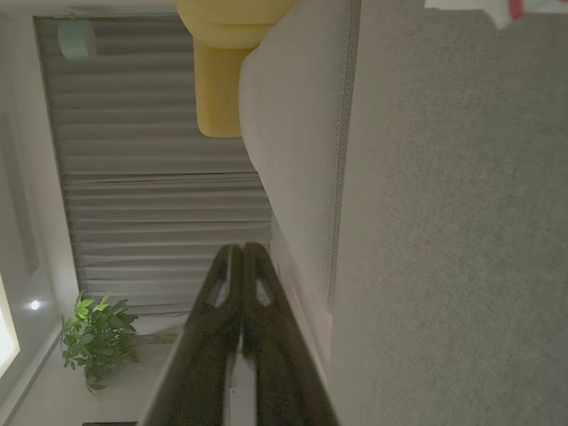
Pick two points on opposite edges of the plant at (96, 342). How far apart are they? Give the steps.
Actual size ≈ 57.9 cm
Edges: (61, 345), (131, 341)
Size in the image = √((131 - 61)² + (345 - 341)²) = 70 px
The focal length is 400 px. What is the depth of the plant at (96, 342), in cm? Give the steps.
Distance = focal length · actual size / size in the image = 400 · 57.9 / 70 = 330.9 cm
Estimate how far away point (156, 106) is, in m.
3.468
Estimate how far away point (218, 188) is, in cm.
376.1
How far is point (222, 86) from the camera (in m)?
2.626
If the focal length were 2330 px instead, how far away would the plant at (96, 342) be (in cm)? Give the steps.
Distance = focal length · actual size / size in the image = 2330 · 57.9 / 70 = 1927.2 cm
